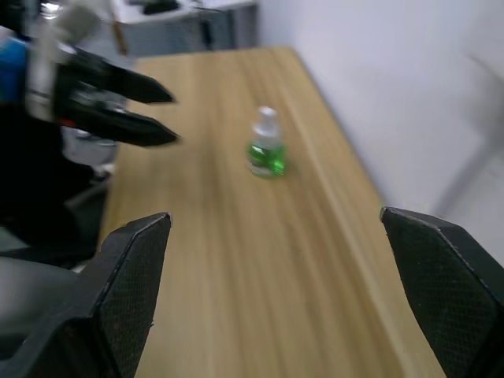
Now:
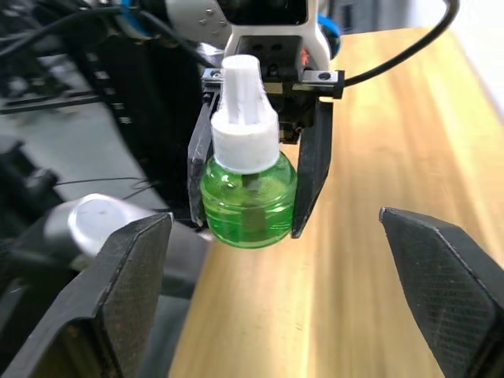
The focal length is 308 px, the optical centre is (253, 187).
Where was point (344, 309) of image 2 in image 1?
[243, 322]
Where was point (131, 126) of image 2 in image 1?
out of view
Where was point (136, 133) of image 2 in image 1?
out of view
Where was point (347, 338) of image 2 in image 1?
[250, 349]
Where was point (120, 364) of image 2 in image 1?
on the gripper
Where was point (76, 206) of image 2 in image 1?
out of view
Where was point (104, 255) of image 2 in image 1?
on the gripper
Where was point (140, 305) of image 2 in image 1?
on the gripper
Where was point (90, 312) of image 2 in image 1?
on the gripper
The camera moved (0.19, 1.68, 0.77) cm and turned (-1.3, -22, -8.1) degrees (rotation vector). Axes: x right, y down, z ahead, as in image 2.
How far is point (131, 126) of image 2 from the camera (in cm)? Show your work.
Same point in image 1: out of view, so can't triangulate
Depth by eye ≈ 82.7 cm
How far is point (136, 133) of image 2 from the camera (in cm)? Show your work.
Same point in image 1: out of view, so can't triangulate
Depth by eye ≈ 84.7 cm
